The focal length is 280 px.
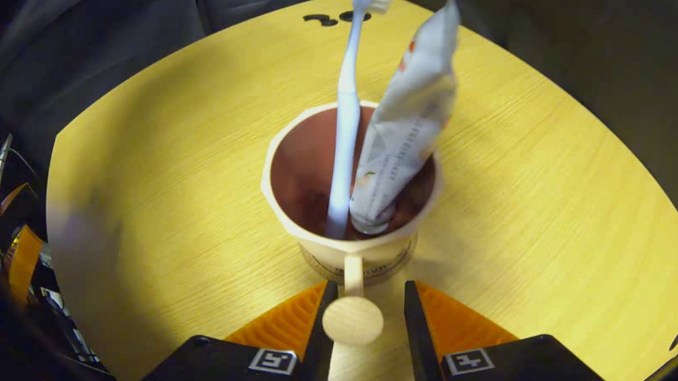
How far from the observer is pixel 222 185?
0.24 metres

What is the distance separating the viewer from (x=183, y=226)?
22.6cm

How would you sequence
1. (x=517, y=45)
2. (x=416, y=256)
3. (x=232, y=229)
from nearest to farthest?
(x=416, y=256) → (x=232, y=229) → (x=517, y=45)

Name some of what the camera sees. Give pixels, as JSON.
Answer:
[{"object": "tube", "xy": [408, 123]}, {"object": "toothbrush", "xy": [346, 106]}, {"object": "cup", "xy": [351, 241]}]

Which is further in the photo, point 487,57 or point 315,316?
point 487,57

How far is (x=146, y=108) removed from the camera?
31.7 centimetres

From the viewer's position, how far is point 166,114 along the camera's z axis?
30.2cm

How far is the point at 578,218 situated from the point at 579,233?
16mm

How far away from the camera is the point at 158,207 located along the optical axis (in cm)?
23.8

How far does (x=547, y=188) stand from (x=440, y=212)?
11.5cm

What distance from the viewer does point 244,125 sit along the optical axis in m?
0.27

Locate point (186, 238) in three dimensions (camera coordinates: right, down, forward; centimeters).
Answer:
(-14.2, 5.4, 22.0)

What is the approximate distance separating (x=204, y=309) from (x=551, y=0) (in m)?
0.49

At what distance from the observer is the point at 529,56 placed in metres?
0.26

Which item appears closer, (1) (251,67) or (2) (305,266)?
(2) (305,266)

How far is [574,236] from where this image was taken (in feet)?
0.57

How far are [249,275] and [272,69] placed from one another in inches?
10.93

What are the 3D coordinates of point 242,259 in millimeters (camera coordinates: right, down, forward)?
(-80, 65, 208)
